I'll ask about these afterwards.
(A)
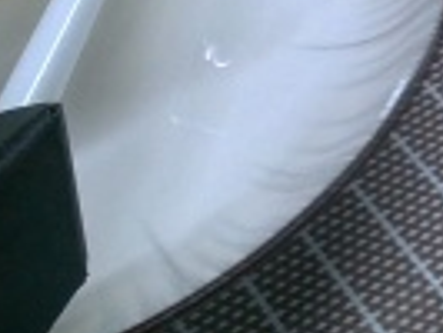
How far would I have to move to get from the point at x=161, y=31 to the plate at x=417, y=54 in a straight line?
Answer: roughly 5.8 centimeters
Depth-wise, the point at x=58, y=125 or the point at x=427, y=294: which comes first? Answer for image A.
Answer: the point at x=58, y=125
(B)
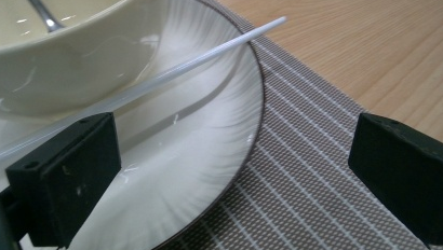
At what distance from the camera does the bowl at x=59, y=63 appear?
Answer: roughly 7.6 centimeters
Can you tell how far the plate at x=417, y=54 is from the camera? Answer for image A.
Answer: roughly 10.6 centimeters
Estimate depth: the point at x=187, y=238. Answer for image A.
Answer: roughly 11.6 centimeters
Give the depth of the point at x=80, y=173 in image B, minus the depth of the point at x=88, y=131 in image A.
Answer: -7.2 centimeters
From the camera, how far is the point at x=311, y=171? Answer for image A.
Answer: roughly 10.9 centimeters
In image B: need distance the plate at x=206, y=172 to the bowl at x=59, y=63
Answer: roughly 7.3 centimeters
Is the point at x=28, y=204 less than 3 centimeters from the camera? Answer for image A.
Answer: no
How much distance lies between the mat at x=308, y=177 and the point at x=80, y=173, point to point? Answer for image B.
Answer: roughly 10.9 centimeters
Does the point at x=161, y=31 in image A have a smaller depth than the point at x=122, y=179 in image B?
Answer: no
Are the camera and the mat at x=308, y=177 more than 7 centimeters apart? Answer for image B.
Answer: yes
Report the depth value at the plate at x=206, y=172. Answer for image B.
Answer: roughly 11.2 centimeters
